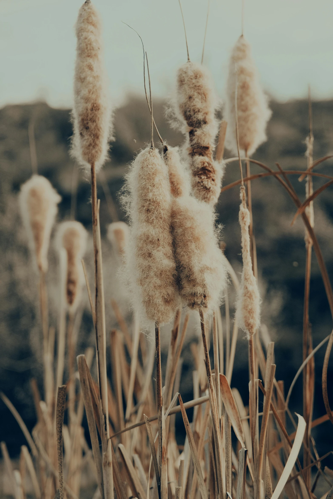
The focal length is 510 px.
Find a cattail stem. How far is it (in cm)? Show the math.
Position in the image: (99, 311)
Opposite edges: (93, 163), (105, 450)
Size in the image = sqrt((105 - 93)^2 + (450 - 163)^2) = 287 px
Real size ≈ 26.9 cm
Depth = focal length * real size / size in the image = 510 * 26.9 / 287 = 47.8 cm
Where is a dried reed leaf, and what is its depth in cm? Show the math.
Position in the image: (153, 454)
Opposite edges: (144, 414), (159, 497)
Size in the image = sqrt((159 - 144)^2 + (497 - 414)^2) = 84 px
Real size ≈ 7.8 cm
Depth = focal length * real size / size in the image = 510 * 7.8 / 84 = 47.4 cm
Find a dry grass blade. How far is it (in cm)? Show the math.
Position in the image: (133, 368)
Opposite edges: (126, 418), (138, 321)
Size in the image = sqrt((138 - 126)^2 + (418 - 321)^2) = 98 px
Real size ≈ 14.1 cm
Depth = focal length * real size / size in the image = 510 * 14.1 / 98 = 73.4 cm
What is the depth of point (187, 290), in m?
0.444
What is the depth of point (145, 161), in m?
0.453
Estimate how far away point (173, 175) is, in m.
0.474
